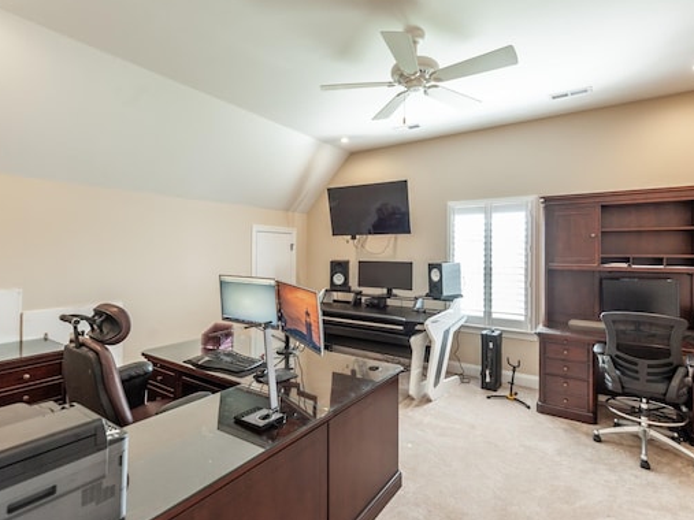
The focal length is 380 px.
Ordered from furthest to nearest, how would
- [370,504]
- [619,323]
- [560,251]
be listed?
[560,251]
[619,323]
[370,504]

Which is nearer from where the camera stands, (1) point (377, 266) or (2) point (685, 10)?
(2) point (685, 10)

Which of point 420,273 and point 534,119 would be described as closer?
point 534,119

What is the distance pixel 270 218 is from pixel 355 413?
13.1 feet

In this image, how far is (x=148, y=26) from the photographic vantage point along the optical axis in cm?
245

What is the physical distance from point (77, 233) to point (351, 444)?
322 centimetres

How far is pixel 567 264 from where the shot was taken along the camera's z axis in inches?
146

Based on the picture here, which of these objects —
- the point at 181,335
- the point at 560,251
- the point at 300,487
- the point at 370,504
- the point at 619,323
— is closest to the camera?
the point at 300,487

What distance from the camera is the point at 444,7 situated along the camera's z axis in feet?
7.44

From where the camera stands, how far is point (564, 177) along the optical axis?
4005 mm

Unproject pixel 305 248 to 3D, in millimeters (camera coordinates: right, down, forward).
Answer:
(-655, -194, 6092)

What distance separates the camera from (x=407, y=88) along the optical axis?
2.74 metres

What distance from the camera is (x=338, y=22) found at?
7.95 ft

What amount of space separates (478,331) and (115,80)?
436 centimetres

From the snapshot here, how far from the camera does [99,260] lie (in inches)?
145

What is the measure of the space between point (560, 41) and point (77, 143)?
3874 millimetres

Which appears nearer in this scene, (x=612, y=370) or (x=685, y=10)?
(x=685, y=10)

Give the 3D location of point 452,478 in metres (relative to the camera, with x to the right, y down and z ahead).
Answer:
(0.71, 1.46, 2.56)

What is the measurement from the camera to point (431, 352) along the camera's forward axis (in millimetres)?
3717

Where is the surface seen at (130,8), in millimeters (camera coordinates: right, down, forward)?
(-1311, -1527, 2275)

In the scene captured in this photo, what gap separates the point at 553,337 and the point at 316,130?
133 inches

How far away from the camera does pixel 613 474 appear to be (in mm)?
2591

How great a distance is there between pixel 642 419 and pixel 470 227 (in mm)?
2436
